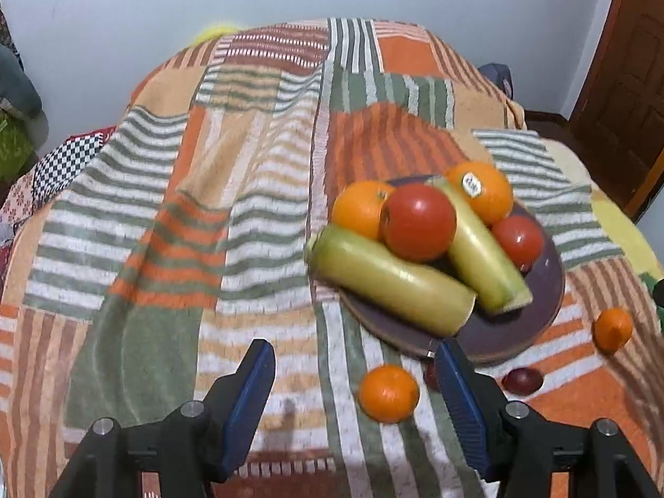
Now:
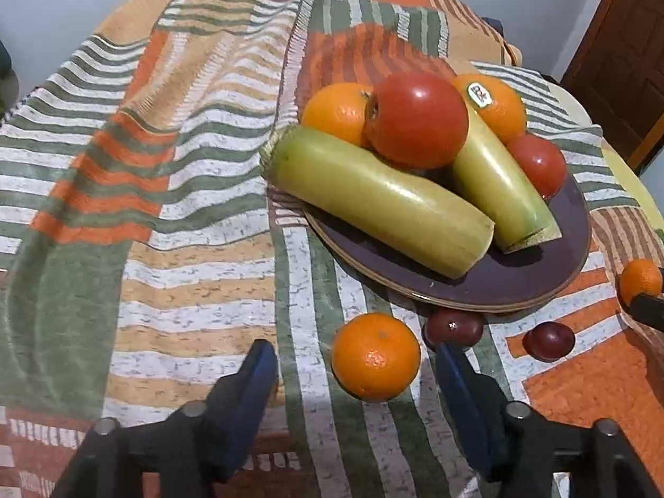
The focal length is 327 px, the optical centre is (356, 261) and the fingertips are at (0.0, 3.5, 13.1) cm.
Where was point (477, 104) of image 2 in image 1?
[469, 194]
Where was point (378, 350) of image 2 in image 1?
[389, 389]
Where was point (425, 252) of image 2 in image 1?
[424, 320]
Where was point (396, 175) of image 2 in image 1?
[402, 266]
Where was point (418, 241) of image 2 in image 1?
[419, 313]
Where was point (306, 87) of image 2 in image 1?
[332, 176]
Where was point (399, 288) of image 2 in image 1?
[406, 345]
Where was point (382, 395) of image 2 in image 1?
[393, 419]
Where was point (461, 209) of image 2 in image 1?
[450, 289]
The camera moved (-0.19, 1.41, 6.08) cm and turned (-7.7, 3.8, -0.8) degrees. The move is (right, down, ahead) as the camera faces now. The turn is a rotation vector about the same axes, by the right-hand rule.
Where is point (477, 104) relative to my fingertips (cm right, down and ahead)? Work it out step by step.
Same point in image 1: (469, 194)
Lens distortion: too large to triangulate
Depth by eye ≈ 17.6 cm
Right of the camera ≈ 7.5 cm
Down from the camera ≈ -9.8 cm
Offset = (right, down, depth) − fingertips = (7.5, -9.8, 17.6) − (0.0, 3.5, 13.1) = (7.5, -13.3, 4.5) cm
Between the fingers? no
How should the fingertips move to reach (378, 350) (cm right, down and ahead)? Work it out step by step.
Same point in image 1: (389, 389)
Lens distortion: too large to triangulate
Depth by eye ≈ 11.3 cm
Right of the camera = (x − centre x) × depth ÷ focal length = (378 − 356) × 11.3 ÷ 327 = 0.8 cm
Down from the camera = (y − centre y) × depth ÷ focal length = (350 − 261) × 11.3 ÷ 327 = 3.1 cm
Offset = (right, down, depth) − fingertips = (0.8, 3.1, 11.3) − (0.0, 3.5, 13.1) = (0.8, -0.4, -1.8) cm
Between the fingers? yes
